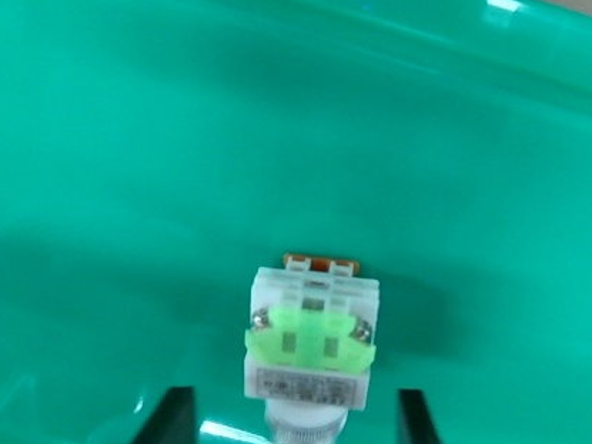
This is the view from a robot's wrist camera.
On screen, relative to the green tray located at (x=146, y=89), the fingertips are lower.
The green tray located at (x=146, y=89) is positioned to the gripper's left.
